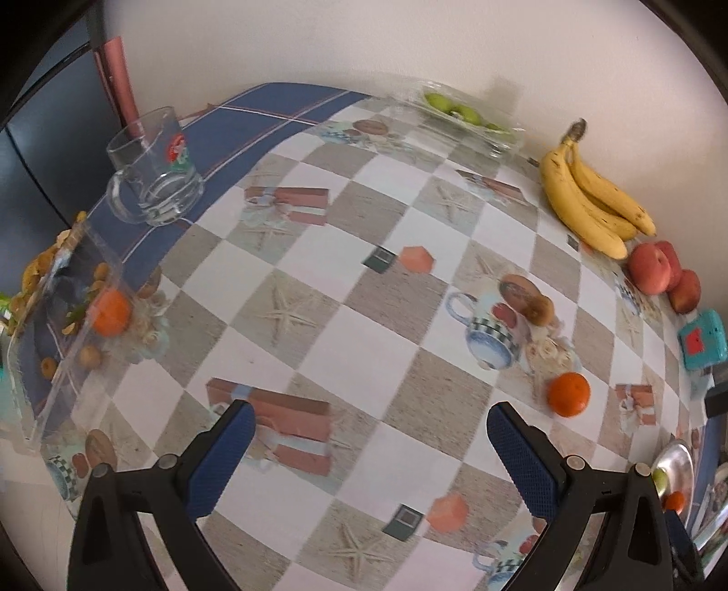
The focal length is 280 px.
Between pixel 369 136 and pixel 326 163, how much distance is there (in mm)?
92

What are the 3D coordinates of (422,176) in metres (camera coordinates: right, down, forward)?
(0.059, -0.158, 0.274)

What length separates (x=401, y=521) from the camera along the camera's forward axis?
0.150 meters

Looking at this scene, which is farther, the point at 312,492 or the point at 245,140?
the point at 245,140

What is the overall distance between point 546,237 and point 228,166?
1.256ft

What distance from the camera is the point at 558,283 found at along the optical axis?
23.5 centimetres

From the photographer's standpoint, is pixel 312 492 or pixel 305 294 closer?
pixel 312 492

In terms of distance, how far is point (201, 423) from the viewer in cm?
16.5

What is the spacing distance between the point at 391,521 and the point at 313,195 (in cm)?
28.4

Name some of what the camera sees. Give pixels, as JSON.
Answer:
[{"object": "bowl", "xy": [678, 459]}, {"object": "clear box", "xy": [59, 337]}]

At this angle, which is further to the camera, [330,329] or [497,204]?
[497,204]

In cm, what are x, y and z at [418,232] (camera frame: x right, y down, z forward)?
(4.5, -7.9, 24.3)

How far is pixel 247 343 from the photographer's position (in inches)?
7.55

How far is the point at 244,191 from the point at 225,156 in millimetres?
99

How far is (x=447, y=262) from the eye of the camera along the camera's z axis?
233 mm

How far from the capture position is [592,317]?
8.81 inches

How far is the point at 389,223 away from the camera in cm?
24.4

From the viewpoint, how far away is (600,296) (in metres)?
0.235
